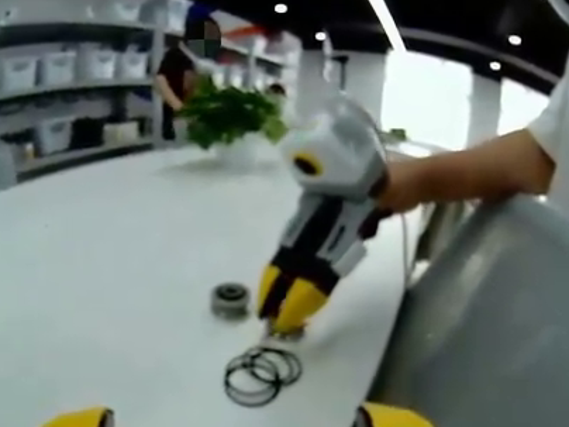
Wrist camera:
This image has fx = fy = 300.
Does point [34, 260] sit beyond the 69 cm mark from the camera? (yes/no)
no

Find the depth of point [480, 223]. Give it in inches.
around 12.2 in

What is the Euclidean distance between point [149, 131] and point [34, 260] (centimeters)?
around 282.6 cm

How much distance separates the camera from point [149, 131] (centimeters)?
around 281.2 cm

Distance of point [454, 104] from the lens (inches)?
around 165.3 in

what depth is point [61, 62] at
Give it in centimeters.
around 149.9 cm

